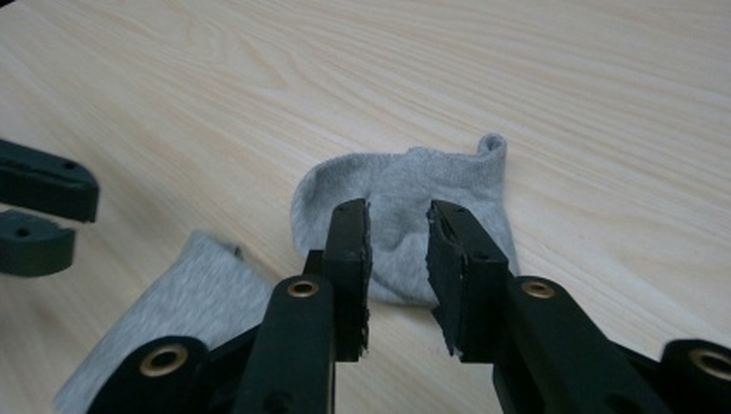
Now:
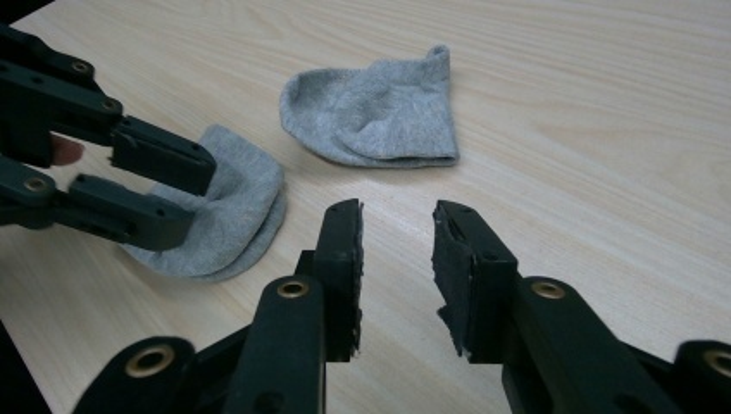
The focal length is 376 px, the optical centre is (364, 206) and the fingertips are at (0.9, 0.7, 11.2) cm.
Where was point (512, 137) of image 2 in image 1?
[586, 265]
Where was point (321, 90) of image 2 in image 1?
[341, 182]
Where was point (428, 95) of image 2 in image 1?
[480, 203]
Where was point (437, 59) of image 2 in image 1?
[493, 157]
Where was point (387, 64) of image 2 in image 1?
[427, 157]
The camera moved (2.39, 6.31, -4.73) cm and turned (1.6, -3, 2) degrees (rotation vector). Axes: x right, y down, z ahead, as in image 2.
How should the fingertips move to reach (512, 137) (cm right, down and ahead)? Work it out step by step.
Match in image 1: (586, 265)
Lens distortion: small
Without the rotation = (586, 265) rotated by (-1.6, 3, -2) degrees = (617, 270)
Disparity in y = 270 - 137 = 133 px
Pixels from centre = 270 - 206 = 64 px
Depth = (focal length * move down - pixels from centre * move ahead) / disparity = (376 * 6.31 - 64 * (-4.73)) / 133 = (2372.56 - (-302.72)) / 133 = 2675.28 / 133 = 20.1 cm
Right of the camera = (x - centre x) * depth / focal length = (512 - 364) * 20.1 / 376 = 7.9 cm
Down from the camera = (y - centre y) * depth / focal length = (137 - 206) * 20.1 / 376 = -3.7 cm
Offset = (right, down, depth) - fingertips = (7.9, -3.7, 20.1) - (0.9, 0.7, 11.2) = (7.0, -4.4, 8.9) cm
If I closed now, would that point be between the fingertips? no
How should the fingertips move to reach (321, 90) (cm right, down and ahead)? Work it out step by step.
Match in image 1: (341, 182)
Lens distortion: small
Without the rotation = (341, 182) rotated by (-1.6, 3, -2) degrees = (360, 193)
Disparity in y = 193 - 90 = 103 px
Pixels from centre = 193 - 206 = -13 px
Depth = (focal length * move down - pixels from centre * move ahead) / disparity = (376 * 6.31 - (-13) * (-4.73)) / 103 = (2372.56 - 61.49) / 103 = 2311.07 / 103 = 22.4 cm
Right of the camera = (x - centre x) * depth / focal length = (321 - 364) * 22.4 / 376 = -2.6 cm
Down from the camera = (y - centre y) * depth / focal length = (90 - 206) * 22.4 / 376 = -6.9 cm
Offset = (right, down, depth) - fingertips = (-2.6, -6.9, 22.4) - (0.9, 0.7, 11.2) = (-3.5, -7.6, 11.2) cm
If I closed now, would that point be between the fingertips? no
